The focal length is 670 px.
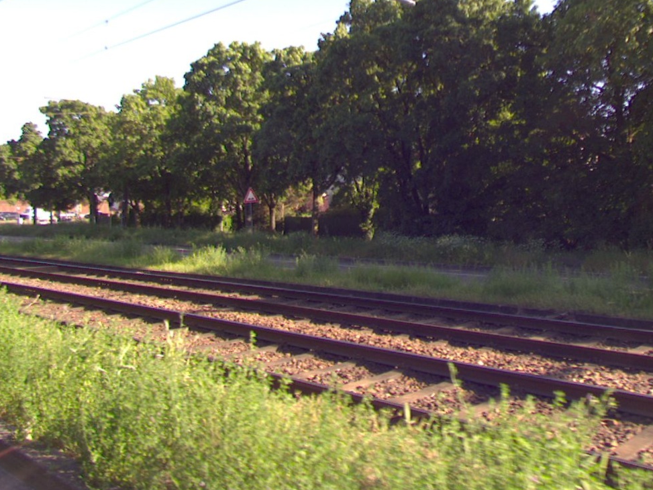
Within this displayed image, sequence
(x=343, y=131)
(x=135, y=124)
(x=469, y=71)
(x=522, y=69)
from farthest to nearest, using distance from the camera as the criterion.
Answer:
(x=135, y=124) → (x=522, y=69) → (x=343, y=131) → (x=469, y=71)

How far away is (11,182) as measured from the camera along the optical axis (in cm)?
7813

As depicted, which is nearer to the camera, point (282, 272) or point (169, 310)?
point (169, 310)

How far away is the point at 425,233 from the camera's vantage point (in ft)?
104

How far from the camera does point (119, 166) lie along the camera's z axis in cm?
5057

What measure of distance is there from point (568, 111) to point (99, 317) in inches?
799

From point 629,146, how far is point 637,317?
17.6 m

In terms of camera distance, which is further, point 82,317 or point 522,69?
point 522,69

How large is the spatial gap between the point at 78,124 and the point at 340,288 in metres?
54.4

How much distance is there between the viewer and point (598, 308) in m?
9.49

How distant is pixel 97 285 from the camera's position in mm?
17777

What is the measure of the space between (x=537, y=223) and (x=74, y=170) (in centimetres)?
5274

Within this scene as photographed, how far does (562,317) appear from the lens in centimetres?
954

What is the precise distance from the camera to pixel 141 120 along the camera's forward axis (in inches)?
1957

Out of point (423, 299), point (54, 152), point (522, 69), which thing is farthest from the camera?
point (54, 152)

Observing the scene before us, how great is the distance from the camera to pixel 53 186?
6600 cm

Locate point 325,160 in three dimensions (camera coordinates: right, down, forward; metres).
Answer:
(-0.01, -3.54, 28.70)

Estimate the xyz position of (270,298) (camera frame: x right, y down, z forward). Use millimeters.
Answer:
(-1073, 1020, 13607)

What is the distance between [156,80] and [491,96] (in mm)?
35320

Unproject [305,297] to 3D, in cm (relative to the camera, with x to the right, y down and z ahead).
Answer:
(-38, 94, 1282)

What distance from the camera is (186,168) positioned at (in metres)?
42.4

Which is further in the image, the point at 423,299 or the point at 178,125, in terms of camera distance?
the point at 178,125

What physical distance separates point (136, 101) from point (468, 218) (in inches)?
1191
